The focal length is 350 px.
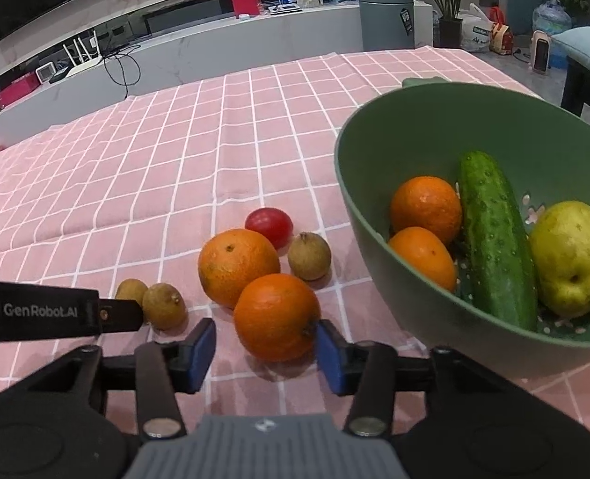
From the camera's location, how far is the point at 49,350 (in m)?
0.193

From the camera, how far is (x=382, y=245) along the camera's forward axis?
116 mm

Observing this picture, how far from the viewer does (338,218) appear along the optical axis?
0.805ft

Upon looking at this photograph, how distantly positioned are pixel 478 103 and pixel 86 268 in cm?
32.1

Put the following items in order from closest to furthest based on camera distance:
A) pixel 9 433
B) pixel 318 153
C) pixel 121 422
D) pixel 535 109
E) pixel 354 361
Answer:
pixel 9 433 → pixel 354 361 → pixel 121 422 → pixel 535 109 → pixel 318 153

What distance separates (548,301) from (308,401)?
139mm

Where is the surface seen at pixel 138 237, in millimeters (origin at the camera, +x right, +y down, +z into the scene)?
(-124, -2, 261)

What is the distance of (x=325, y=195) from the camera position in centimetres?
26.5

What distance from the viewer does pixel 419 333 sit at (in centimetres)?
14.1

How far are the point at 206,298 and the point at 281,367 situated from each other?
69 millimetres

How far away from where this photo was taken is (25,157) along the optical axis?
454mm

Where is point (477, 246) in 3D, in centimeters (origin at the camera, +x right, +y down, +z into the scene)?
(9.4, 0.3, 16.3)

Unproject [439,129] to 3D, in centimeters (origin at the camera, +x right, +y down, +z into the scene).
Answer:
(9.9, -7.4, 21.7)

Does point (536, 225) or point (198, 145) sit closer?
point (536, 225)

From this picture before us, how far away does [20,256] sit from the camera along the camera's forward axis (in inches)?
10.56

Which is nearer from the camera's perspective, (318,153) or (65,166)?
(318,153)

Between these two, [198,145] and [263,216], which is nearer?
[263,216]

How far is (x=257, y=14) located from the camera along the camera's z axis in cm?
144.2

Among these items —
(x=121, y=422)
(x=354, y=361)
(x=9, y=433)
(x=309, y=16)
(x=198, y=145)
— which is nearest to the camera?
(x=9, y=433)

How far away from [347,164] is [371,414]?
12.6 centimetres

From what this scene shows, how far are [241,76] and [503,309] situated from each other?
1.587ft

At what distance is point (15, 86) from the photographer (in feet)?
4.493

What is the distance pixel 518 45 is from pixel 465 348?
99.01 inches
